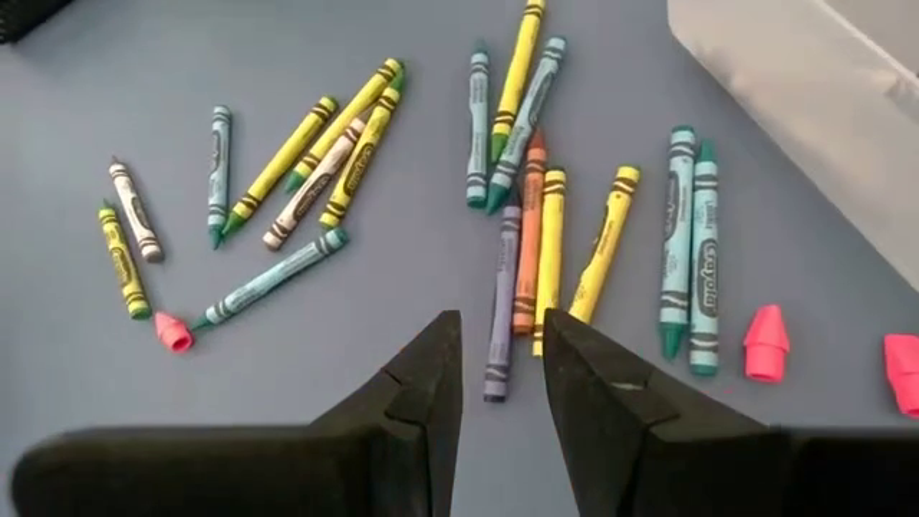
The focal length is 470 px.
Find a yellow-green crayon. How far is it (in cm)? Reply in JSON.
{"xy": [247, 206], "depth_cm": 24.3}
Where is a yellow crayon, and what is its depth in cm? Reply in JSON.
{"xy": [132, 289], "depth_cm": 24.6}
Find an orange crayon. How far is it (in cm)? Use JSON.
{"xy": [527, 270], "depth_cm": 18.6}
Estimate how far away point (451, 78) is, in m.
0.236
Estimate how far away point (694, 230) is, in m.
0.173
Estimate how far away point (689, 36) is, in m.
0.194
